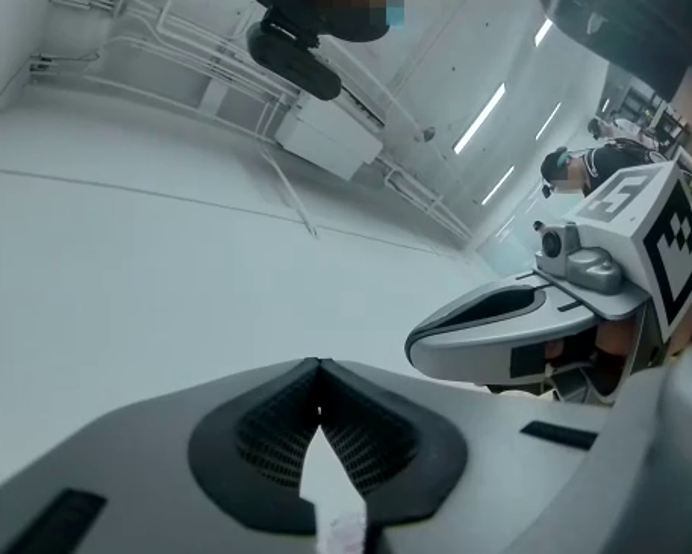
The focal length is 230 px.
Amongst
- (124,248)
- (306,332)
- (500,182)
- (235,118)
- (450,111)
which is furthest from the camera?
(500,182)

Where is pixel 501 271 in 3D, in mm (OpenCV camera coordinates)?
(4359, -53, 5892)

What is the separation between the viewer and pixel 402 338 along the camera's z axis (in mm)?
1141

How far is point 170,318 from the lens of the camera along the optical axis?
0.489 meters

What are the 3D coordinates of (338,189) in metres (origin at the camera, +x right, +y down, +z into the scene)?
(-0.071, -0.959, 2.402)

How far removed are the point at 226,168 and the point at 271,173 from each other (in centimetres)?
44.0

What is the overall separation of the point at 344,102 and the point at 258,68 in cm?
73.1

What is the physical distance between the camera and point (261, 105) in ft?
4.861

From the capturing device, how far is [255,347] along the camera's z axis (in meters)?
0.613

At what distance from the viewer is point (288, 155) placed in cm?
198.7

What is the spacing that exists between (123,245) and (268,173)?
1.235 meters

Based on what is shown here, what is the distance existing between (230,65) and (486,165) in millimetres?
5858

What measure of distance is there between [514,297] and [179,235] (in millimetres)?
882

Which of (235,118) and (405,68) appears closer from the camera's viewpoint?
(235,118)

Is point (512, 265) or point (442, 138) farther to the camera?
point (512, 265)

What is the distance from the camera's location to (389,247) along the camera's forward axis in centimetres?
207.2

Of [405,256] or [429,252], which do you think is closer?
[405,256]

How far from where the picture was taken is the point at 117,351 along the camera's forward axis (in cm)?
35.2

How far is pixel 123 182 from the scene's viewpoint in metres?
0.593

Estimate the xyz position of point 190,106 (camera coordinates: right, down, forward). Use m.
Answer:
(-1.034, -1.136, 1.065)

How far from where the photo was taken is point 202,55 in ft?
2.957

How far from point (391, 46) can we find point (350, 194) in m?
1.799

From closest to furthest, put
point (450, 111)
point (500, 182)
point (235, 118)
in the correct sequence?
point (235, 118)
point (450, 111)
point (500, 182)
